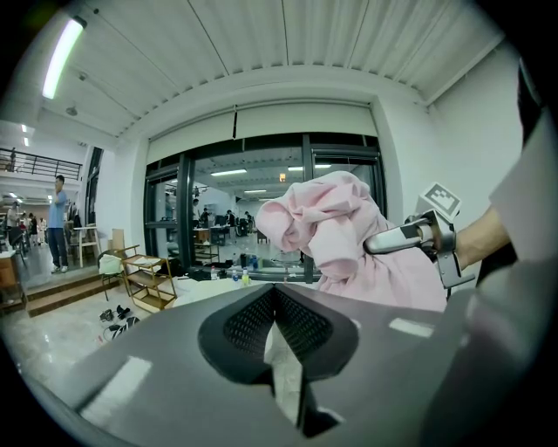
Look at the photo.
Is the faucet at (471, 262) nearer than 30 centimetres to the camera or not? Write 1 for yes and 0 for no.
no faucet in view
does the spot at (237, 283) sit closer to the lens than the spot at (168, 134) does
Write 1 for yes and 0 for no.
1
